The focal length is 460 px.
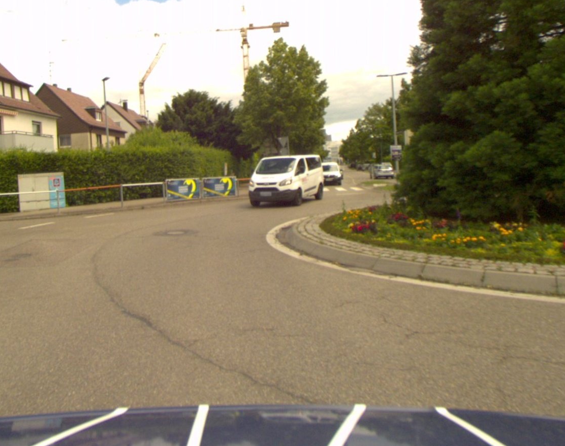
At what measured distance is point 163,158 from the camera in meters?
23.3

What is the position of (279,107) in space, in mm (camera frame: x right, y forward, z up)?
(-470, 33932, 8572)

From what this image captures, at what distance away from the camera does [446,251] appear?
827cm

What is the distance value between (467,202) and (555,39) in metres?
3.73

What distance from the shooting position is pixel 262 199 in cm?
1825

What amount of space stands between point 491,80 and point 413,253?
3.71 metres

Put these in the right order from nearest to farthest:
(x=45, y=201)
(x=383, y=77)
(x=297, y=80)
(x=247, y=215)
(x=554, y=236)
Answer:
(x=554, y=236) → (x=247, y=215) → (x=45, y=201) → (x=383, y=77) → (x=297, y=80)

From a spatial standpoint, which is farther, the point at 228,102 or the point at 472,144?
the point at 228,102

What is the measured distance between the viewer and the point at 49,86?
1522 inches

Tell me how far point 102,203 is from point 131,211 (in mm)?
4234

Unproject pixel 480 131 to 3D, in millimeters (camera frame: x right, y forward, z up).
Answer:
(3723, 9668, 1834)

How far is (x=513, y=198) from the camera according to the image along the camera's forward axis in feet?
30.9

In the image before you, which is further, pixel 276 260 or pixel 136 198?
pixel 136 198

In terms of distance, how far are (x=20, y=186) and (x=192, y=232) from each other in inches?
443

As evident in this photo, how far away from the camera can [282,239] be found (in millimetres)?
11061

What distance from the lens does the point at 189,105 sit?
3615 cm

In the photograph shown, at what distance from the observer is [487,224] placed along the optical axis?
376 inches

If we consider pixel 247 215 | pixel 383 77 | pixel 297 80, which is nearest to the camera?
pixel 247 215

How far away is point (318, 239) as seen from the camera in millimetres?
10049

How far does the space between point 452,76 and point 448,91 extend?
33cm

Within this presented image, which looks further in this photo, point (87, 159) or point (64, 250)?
point (87, 159)

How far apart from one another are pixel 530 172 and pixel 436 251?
2.33 m

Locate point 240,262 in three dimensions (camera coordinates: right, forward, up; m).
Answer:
(-0.85, 8.63, -0.70)
